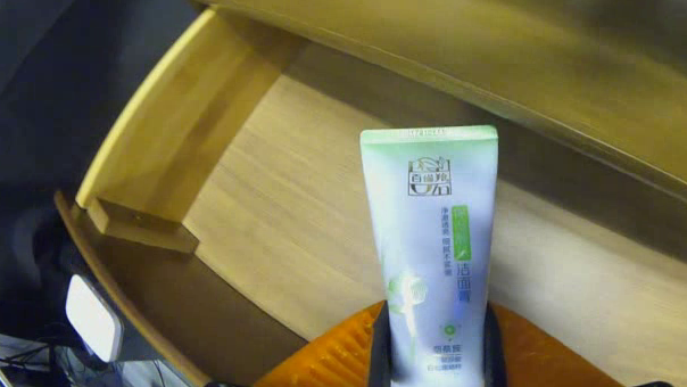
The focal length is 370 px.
| the pulled-out drawer at x=300, y=203 depth from viewpoint | 273 mm |
| Euclidean distance the pulled-out drawer at x=300, y=203 to the bench at x=572, y=31 | 215 mm |
| depth margin the surface at x=257, y=115 over the bench at x=572, y=31 | 189 mm |
